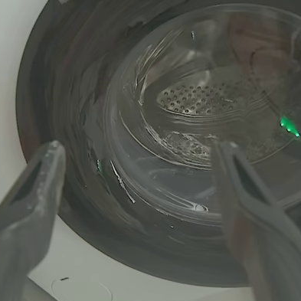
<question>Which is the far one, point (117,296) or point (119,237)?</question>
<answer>point (117,296)</answer>
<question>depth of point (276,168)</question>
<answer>51.7 centimeters</answer>
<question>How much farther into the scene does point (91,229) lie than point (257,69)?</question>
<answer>7.7 centimeters</answer>
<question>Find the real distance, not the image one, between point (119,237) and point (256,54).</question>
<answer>30.4 centimeters</answer>
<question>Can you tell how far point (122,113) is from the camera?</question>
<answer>48.3 centimeters</answer>
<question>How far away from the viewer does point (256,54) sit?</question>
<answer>43.6 centimeters</answer>
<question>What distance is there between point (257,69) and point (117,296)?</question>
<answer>48.3 centimeters</answer>
